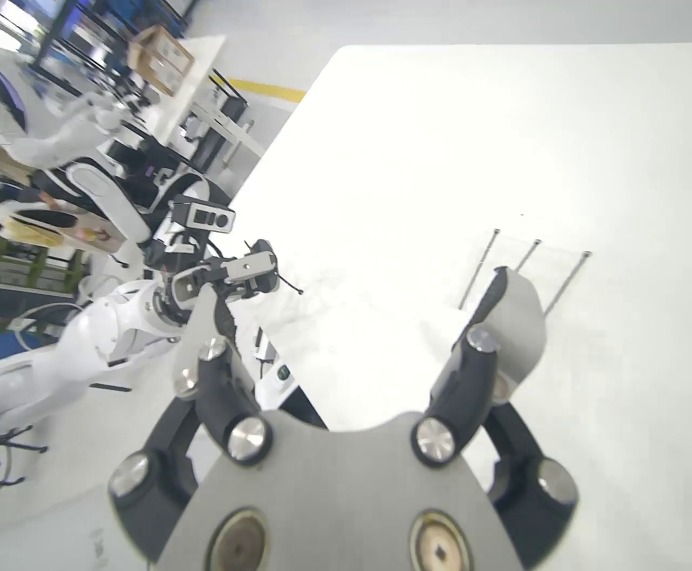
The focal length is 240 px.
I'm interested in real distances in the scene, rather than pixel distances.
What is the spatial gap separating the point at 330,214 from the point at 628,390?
0.42m

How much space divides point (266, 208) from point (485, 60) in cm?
47.2

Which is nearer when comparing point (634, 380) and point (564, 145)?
point (634, 380)

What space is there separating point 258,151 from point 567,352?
6.399 feet

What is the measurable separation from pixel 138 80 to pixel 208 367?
1.79 meters

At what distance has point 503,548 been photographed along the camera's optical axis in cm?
4.4

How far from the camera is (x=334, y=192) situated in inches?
17.70

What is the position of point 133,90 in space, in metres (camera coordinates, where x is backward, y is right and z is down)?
(-1.203, -1.135, -0.892)

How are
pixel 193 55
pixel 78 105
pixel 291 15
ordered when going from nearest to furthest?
pixel 78 105
pixel 193 55
pixel 291 15

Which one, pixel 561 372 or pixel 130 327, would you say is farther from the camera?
pixel 130 327

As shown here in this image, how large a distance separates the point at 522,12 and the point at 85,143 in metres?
1.92

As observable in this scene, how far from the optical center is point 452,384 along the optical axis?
71 mm

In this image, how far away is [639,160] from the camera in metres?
0.24

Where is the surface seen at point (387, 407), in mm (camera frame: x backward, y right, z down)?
(-295, 33, 171)

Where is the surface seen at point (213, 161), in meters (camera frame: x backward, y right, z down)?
(-2.177, -1.328, -0.965)

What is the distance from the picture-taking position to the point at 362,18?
1.57m

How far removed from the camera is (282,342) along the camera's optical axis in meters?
0.41

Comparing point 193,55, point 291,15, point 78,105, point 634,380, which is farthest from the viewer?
point 291,15

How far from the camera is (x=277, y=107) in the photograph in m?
1.84

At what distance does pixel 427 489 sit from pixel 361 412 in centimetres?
29.2

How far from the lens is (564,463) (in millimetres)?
210

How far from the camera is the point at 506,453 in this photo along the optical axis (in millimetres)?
75
